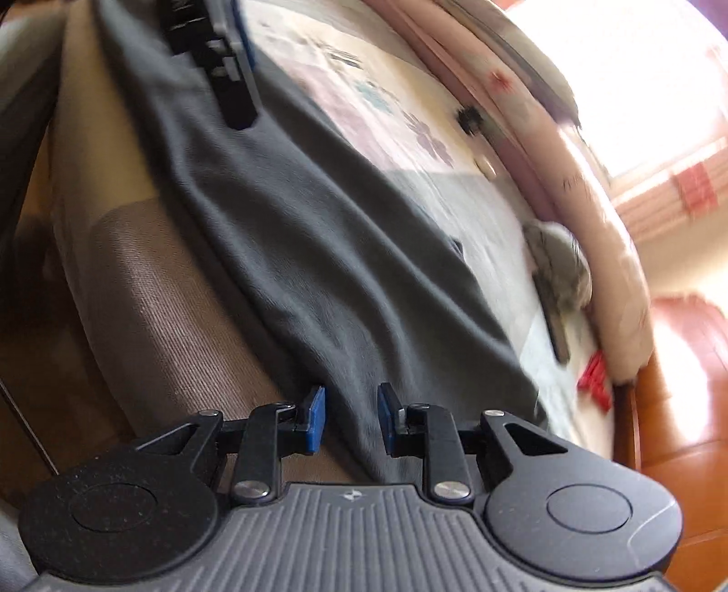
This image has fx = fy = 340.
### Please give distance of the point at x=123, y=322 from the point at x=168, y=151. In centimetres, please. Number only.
9.8

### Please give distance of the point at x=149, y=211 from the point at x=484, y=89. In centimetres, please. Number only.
92.2

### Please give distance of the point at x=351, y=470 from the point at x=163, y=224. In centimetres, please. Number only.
15.7

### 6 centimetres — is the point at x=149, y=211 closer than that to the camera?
no

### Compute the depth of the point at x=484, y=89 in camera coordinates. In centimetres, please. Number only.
72.2

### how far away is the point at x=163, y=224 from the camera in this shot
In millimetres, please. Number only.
149

